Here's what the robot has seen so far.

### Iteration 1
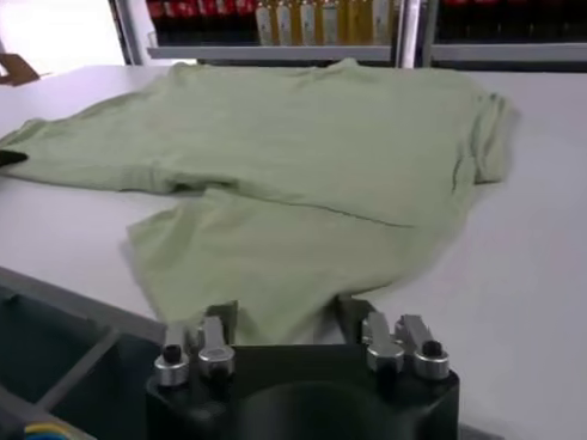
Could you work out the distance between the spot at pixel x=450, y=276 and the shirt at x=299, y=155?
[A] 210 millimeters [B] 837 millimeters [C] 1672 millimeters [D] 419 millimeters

A


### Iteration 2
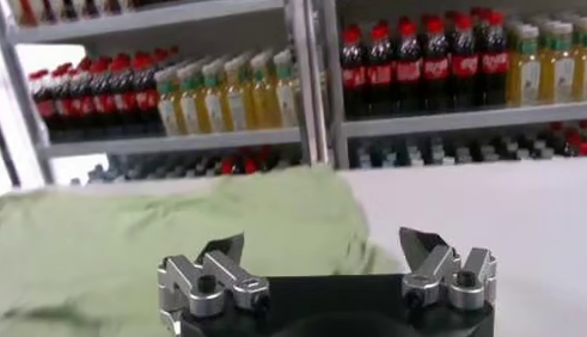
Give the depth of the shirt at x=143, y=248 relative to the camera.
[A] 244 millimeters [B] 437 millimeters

B

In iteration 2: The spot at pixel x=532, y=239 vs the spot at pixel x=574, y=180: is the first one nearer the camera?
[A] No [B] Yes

B

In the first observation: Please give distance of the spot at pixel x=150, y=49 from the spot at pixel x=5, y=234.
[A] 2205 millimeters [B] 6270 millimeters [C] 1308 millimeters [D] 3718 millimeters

C

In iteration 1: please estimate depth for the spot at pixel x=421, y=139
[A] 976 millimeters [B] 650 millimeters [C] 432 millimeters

C

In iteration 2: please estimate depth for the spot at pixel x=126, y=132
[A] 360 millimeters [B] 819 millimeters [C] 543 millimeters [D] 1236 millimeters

D

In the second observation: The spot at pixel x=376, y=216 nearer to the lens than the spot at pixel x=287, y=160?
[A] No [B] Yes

B

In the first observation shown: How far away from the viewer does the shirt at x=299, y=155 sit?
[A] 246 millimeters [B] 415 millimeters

B

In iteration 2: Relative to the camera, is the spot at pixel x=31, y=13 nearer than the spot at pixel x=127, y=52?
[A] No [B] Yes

B

